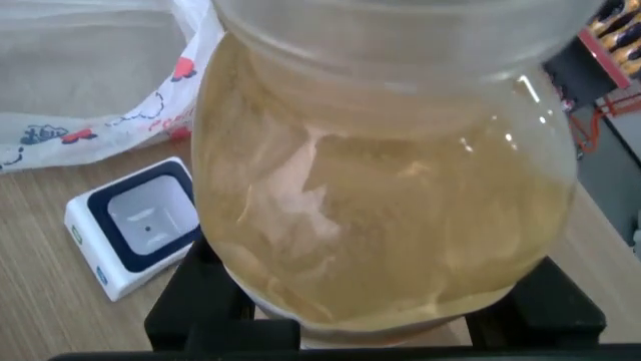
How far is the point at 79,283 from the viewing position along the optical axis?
0.305m

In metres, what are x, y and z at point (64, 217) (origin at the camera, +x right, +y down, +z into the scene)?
(-0.257, 0.037, 0.321)

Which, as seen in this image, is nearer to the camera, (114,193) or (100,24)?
(114,193)

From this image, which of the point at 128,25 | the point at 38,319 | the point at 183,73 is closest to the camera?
the point at 38,319

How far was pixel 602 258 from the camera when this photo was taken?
1.108 feet

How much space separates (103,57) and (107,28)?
1.39 inches

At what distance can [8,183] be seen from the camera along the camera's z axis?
1.013 feet

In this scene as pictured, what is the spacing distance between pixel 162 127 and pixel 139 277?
14.9 cm

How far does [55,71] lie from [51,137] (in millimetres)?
91

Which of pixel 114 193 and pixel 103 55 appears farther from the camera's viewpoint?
pixel 103 55

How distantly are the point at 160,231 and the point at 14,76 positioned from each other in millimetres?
235

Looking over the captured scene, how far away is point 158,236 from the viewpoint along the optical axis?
305 mm

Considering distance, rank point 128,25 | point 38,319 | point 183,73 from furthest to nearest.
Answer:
point 128,25, point 183,73, point 38,319

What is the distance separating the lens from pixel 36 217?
0.309 m

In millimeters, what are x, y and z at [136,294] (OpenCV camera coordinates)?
(-186, 115, 326)

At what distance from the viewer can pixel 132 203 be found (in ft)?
1.002

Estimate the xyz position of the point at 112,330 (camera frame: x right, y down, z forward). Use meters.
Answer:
(-0.197, 0.142, 0.304)

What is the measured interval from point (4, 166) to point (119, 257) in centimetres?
12.2

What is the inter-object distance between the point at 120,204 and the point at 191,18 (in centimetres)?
23.5

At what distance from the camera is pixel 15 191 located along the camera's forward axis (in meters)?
0.309

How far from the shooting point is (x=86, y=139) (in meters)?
0.307

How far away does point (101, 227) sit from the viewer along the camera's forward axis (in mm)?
286
